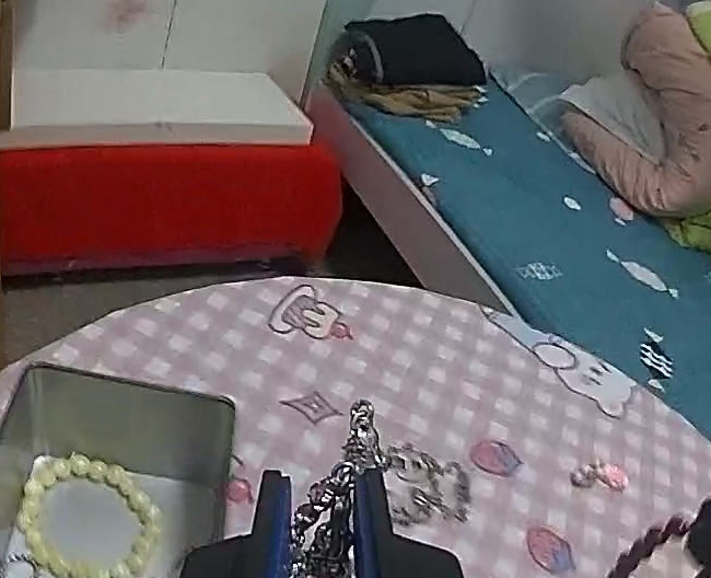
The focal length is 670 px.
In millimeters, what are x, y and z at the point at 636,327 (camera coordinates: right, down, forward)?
(489, 63, 1109)

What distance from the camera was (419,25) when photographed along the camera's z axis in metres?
1.558

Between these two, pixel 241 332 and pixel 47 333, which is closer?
pixel 241 332

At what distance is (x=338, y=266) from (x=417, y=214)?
0.428 meters

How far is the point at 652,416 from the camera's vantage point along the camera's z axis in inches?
18.08

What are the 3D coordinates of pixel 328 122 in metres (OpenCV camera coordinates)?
(-0.063, -0.407, 1.617)

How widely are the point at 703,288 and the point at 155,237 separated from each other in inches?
46.19

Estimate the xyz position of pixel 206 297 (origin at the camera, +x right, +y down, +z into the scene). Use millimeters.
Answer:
(-96, 5, 429)

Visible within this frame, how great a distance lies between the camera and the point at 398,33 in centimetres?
151.3

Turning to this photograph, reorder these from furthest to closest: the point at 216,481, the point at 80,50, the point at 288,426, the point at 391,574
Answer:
the point at 80,50
the point at 288,426
the point at 216,481
the point at 391,574

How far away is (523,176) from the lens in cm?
145.9

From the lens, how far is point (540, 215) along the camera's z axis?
1.331 metres

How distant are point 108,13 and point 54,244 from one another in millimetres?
546

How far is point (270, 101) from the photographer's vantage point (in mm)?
1495

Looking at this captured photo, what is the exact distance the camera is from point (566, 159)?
164.0cm

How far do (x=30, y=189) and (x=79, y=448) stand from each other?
1.033m

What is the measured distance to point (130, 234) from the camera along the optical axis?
134.7cm

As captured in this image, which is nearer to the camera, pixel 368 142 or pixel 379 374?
pixel 379 374

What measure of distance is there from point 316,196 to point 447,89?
41.6 cm

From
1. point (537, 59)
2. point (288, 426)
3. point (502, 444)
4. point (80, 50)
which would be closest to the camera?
point (288, 426)

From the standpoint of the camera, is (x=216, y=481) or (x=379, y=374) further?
(x=379, y=374)

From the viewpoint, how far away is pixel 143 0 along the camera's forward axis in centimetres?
139.1

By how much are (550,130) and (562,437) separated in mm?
1494
